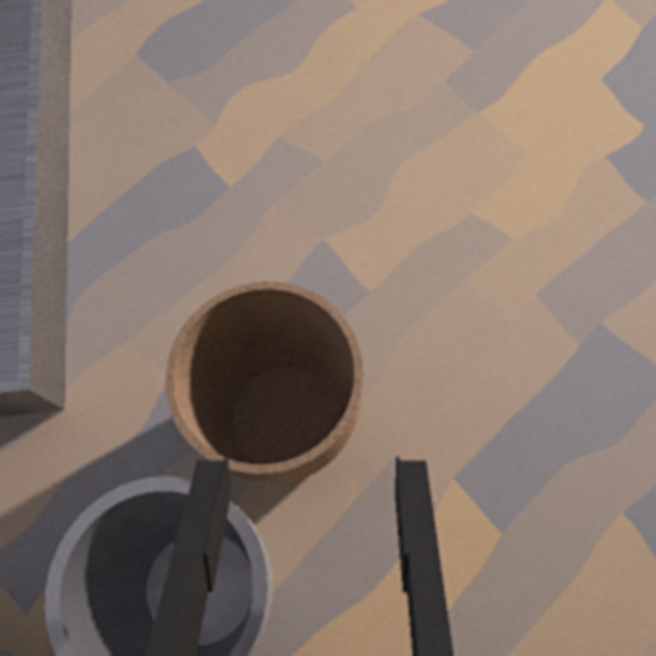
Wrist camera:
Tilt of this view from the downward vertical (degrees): 19 degrees
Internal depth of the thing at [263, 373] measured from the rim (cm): 5.6 centimetres
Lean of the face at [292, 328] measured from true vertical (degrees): 6 degrees
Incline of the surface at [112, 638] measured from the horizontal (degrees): 82 degrees
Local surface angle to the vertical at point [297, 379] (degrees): 89 degrees
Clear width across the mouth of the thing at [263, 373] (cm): 4.7 centimetres
